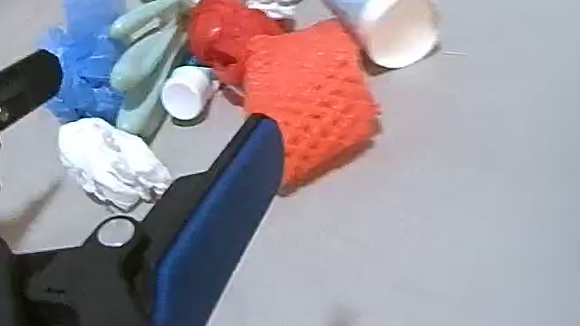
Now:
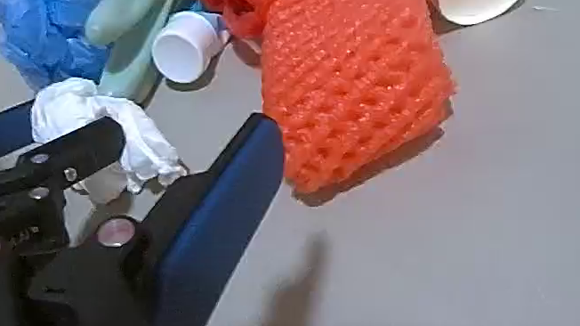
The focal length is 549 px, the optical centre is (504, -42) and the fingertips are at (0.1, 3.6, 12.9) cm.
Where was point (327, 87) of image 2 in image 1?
[288, 109]
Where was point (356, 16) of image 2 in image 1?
[308, 61]
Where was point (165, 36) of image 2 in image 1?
[172, 84]
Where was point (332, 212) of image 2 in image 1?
[295, 200]
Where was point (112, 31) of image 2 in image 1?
[130, 81]
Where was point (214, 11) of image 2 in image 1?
[207, 65]
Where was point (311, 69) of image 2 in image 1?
[278, 99]
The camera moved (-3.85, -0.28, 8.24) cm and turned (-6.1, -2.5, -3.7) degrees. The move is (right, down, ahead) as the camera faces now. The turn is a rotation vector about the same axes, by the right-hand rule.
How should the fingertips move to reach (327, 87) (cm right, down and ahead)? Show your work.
In image 1: (288, 109)
Lens distortion: too large to triangulate
Depth by eye ≈ 17.5 cm
Right of the camera ≈ -6.0 cm
Down from the camera ≈ 4.3 cm
From the fingertips = (right, down, depth) − fingertips = (-6.0, 4.3, 17.5) − (0.1, 3.6, 12.9) = (-6.1, 0.7, 4.6) cm
Would closing now pinch that exact spot? no
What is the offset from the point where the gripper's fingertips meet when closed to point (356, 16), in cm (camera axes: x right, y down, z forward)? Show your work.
In image 1: (308, 61)
Lens distortion: too large to triangulate
Depth by eye ≈ 20.0 cm
Right of the camera ≈ -5.6 cm
Down from the camera ≈ 2.2 cm
From the fingertips = (right, down, depth) − fingertips = (-5.6, 2.2, 20.0) − (0.1, 3.6, 12.9) = (-5.7, -1.4, 7.1) cm
Would closing now pinch that exact spot? no
